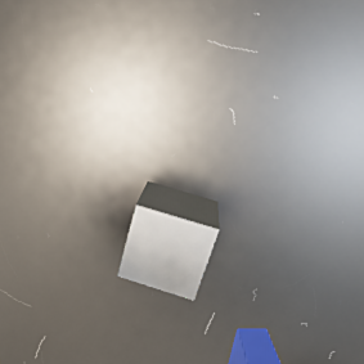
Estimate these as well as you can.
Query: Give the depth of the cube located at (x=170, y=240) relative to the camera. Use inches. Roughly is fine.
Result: 6 in or so.
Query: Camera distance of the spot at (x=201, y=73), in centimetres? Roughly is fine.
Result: Depth: 16 cm.
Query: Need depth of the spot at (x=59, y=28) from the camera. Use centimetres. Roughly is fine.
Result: 16 cm or so.
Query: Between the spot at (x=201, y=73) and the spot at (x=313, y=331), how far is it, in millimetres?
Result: About 123 mm.
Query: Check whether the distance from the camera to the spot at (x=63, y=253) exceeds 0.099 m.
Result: Yes.
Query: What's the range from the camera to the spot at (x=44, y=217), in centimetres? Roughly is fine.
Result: Estimated at 19 cm.
